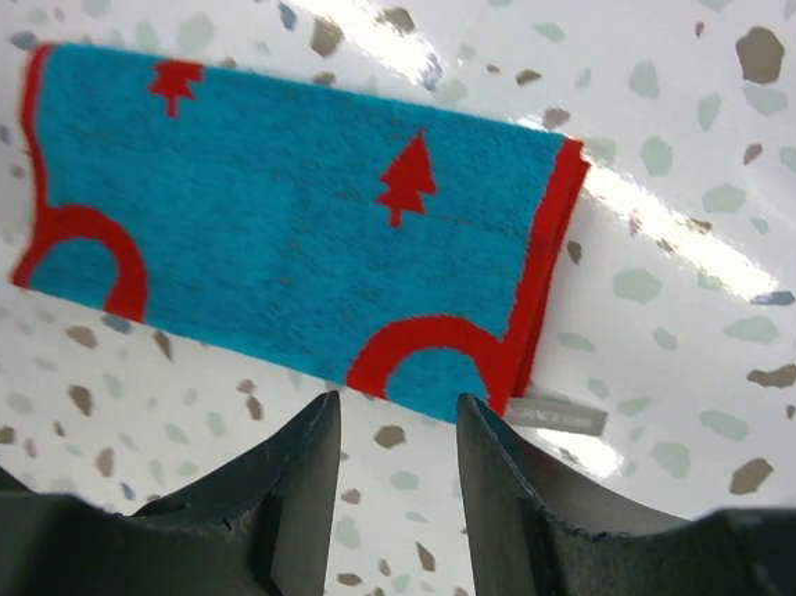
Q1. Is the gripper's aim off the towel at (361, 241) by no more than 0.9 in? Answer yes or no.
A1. No.

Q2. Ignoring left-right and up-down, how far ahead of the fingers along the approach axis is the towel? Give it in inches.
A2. 4.2

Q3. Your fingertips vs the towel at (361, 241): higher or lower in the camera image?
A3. Lower.

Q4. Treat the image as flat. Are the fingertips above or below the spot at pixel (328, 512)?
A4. Above.

